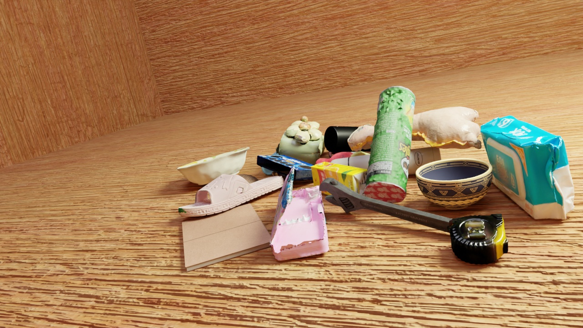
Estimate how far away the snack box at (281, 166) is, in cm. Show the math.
Edges: (257, 157), (312, 174)
Actual span across the view ≈ 13.4 cm
Span in the image = √((312 − 257)² + (174 − 157)²) = 58 px
Focal length ≈ 420 px
Depth = focal length × actual span ÷ span in the image = 420 × 13.4 ÷ 58 = 97.0 cm
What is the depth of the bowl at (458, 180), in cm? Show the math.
Edges: (416, 181), (491, 181)
Actual span across the view ≈ 12.0 cm
Span in the image = 491 − 416 = 75 px
Depth = focal length × actual span ÷ span in the image = 420 × 12.0 ÷ 75 = 67.2 cm
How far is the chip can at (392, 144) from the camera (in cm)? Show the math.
Edges: (402, 86), (384, 201)
Actual span across the view ≈ 21.3 cm
Span in the image = √((402 − 384)² + (201 − 86)²) = 116 px
Depth = focal length × actual span ÷ span in the image = 420 × 21.3 ÷ 116 = 77.1 cm
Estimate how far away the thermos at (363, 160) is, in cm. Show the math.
Edges: (331, 162), (439, 149)
Actual span across the view ≈ 22.6 cm
Span in the image = √((439 − 331)² + (162 − 149)²) = 109 px
Depth = focal length × actual span ÷ span in the image = 420 × 22.6 ÷ 109 = 87.1 cm
